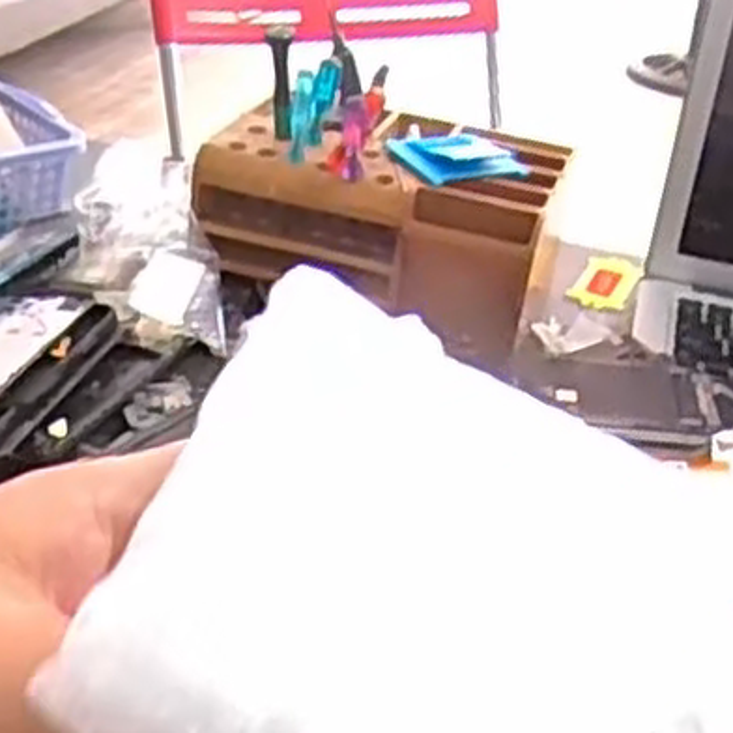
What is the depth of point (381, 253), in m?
0.765
